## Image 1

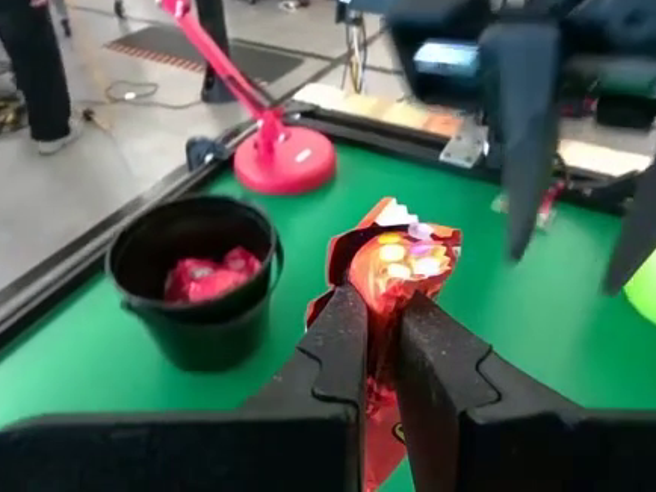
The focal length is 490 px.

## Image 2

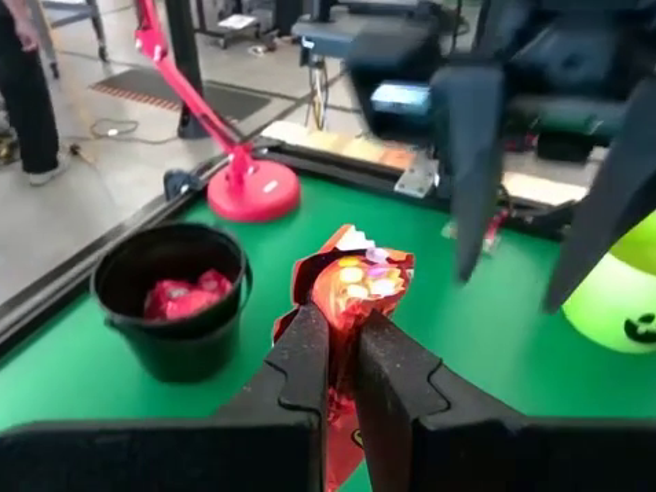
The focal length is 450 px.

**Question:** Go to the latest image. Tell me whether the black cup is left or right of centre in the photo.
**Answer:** left

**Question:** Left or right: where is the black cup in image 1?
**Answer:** left

